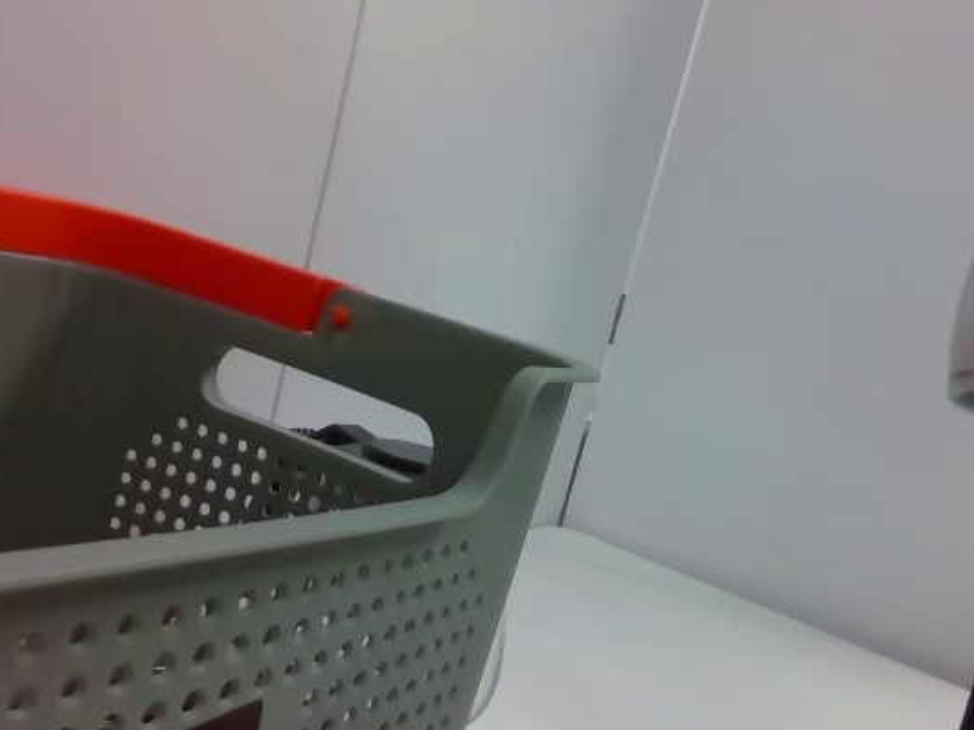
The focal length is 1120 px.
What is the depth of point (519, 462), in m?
0.326
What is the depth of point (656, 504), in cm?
94.4
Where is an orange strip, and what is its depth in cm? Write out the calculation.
Position in the image: (0, 219)
Opposite edges: (130, 275), (144, 221)
Size in pixels = √((144 − 130)² + (275 − 221)²) = 56 px
Physical size ≈ 2.3 cm
Depth = focal length × physical size ÷ size in pixels = 1120 × 2.3 ÷ 56 = 46.0 cm
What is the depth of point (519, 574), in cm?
80.6
